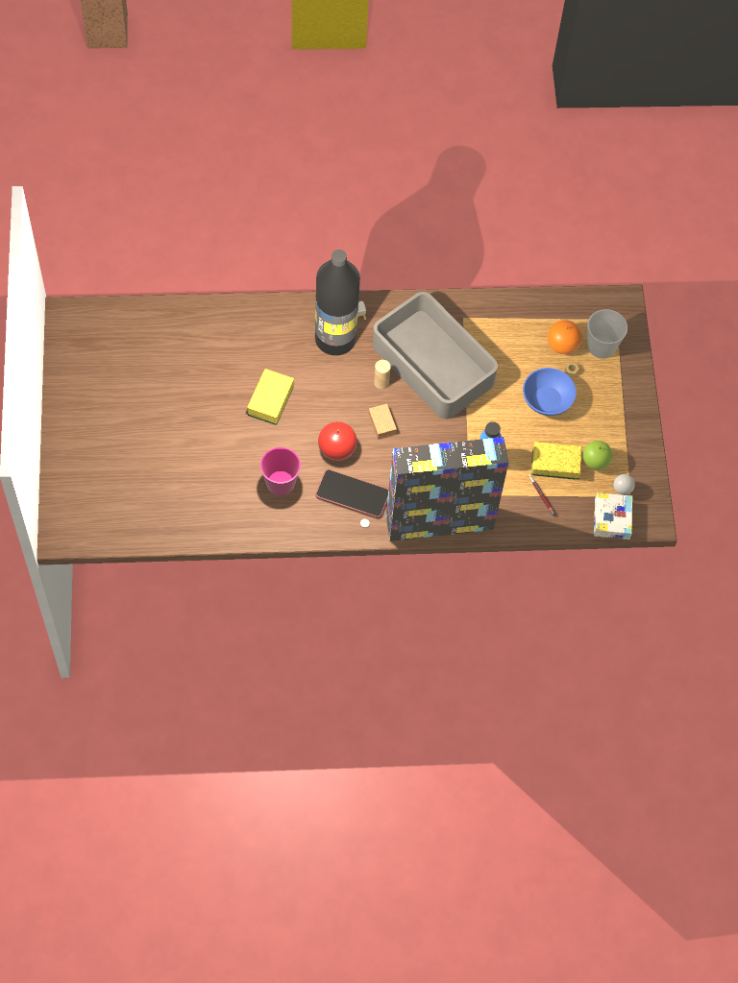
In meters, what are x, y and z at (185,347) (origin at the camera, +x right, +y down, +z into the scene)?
(-0.385, -0.302, 3.939)

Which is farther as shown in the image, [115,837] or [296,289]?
[296,289]

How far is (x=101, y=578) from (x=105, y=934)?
32.88 inches

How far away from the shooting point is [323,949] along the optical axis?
4016 mm

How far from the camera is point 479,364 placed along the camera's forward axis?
3931mm

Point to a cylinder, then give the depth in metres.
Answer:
[381, 373], 3.855 metres

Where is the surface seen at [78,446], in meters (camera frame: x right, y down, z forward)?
(-0.594, -0.091, 3.825)

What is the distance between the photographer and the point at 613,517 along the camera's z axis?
148.32 inches

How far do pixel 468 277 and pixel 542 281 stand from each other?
19.0 cm

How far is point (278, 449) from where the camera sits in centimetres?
375.3

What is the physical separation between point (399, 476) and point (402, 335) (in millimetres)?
557

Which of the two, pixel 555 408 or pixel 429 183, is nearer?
pixel 555 408

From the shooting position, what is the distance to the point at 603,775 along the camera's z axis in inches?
165.91

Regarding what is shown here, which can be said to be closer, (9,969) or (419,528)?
(419,528)

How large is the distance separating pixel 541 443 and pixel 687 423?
90.8 cm

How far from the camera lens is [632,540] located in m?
3.778

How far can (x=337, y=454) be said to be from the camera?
3784 mm

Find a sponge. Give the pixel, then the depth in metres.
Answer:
[556,460], 3.817 metres

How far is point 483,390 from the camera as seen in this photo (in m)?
3.897
